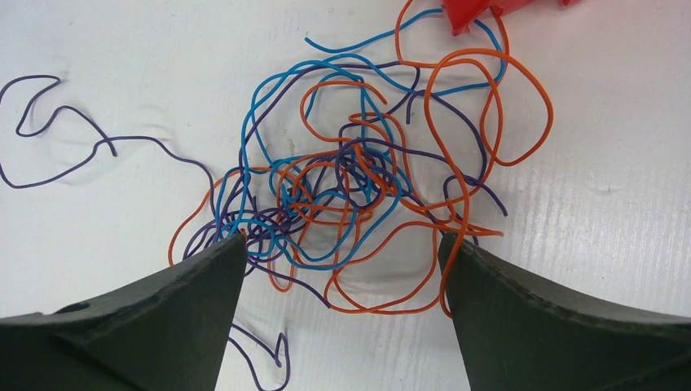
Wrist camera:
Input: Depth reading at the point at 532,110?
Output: 0.169 m.
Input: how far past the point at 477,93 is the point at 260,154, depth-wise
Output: 0.036 m.
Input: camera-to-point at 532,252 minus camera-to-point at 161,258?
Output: -0.064 m.
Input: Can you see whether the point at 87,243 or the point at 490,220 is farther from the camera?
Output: The point at 87,243.
